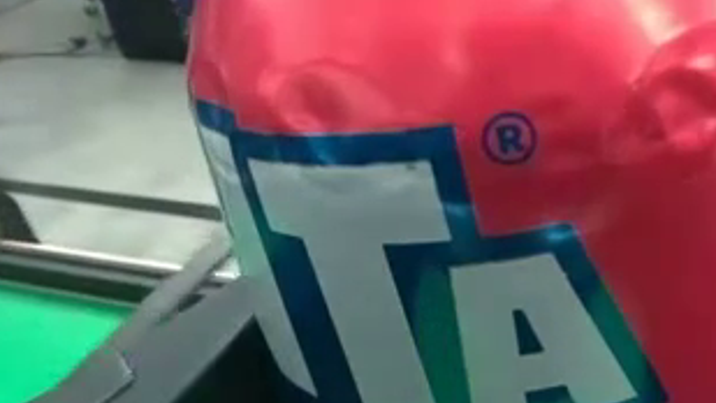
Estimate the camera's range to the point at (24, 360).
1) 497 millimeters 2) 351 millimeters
1
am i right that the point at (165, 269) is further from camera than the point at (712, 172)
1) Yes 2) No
1
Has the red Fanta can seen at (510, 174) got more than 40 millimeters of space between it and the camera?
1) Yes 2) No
1
